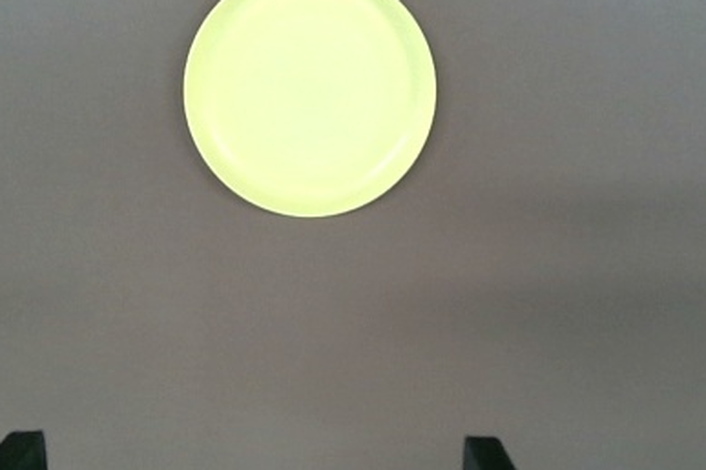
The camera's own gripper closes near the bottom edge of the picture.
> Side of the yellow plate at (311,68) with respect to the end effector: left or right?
Pretty sure it's right.
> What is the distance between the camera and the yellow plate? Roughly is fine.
I'd estimate 53 centimeters.
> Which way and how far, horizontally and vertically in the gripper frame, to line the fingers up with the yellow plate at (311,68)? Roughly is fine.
It's 2 centimeters right and 11 centimeters up.
